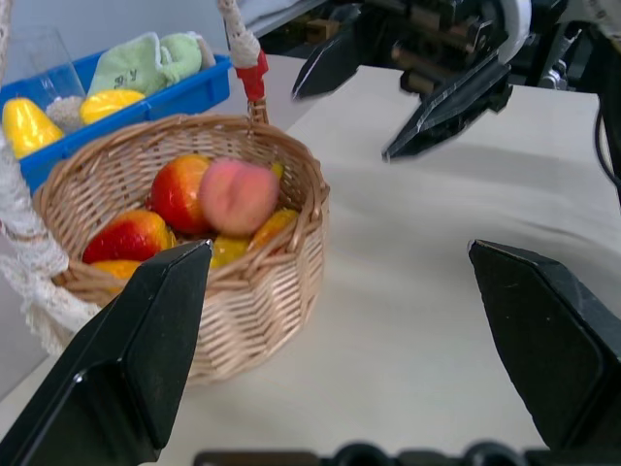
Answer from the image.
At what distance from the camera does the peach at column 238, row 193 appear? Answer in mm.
roughly 282 millimeters
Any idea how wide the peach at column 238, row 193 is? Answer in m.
roughly 0.059 meters
